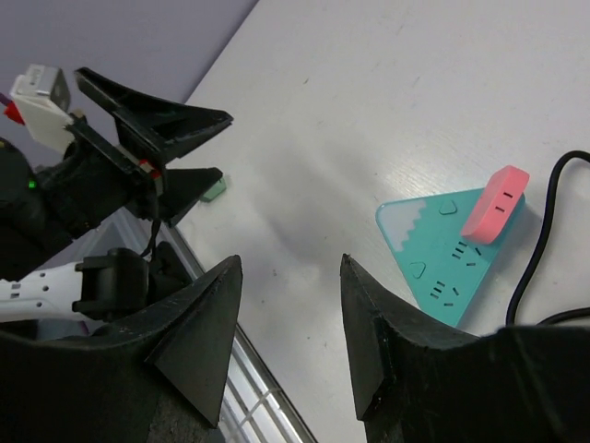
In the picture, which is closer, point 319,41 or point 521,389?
point 521,389

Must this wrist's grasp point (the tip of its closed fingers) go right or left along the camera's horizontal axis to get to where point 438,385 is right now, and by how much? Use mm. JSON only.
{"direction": "right", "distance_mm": 24}

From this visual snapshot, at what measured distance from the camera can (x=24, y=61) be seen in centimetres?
50.6

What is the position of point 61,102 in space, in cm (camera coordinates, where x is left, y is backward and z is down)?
(21.4, -31.8, -10.3)

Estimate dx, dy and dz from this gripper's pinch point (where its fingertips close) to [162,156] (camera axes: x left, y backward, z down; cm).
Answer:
(10.0, -12.2, -6.6)

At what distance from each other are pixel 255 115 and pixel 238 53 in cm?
14.9

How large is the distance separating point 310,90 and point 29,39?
0.394 meters

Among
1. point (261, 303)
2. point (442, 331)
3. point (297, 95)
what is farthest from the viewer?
point (297, 95)

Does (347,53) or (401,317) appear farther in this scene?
(347,53)

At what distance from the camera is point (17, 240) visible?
24.7 cm

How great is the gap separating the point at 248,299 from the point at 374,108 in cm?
30.0

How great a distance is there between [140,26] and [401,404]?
0.667 metres

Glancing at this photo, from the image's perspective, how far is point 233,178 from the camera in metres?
0.561

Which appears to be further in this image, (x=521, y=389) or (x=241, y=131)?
(x=241, y=131)

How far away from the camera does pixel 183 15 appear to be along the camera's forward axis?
0.596 m

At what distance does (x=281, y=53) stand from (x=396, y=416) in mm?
595

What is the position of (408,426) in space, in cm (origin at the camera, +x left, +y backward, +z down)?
(-1.8, -6.1, 3.5)

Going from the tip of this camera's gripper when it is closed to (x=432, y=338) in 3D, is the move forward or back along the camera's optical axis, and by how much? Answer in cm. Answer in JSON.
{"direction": "back", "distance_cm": 8.1}

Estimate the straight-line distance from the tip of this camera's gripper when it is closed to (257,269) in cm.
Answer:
35.1

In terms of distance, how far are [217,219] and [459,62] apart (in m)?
0.389

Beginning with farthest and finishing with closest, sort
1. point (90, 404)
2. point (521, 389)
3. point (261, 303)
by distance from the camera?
point (261, 303) → point (90, 404) → point (521, 389)

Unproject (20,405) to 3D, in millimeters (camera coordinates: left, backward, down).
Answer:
(32, -40, 21)

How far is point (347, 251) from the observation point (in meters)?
0.430

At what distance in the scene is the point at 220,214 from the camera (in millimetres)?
556

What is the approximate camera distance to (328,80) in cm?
51.1

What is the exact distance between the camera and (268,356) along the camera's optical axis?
45.0cm

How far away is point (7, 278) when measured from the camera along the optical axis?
0.856 feet
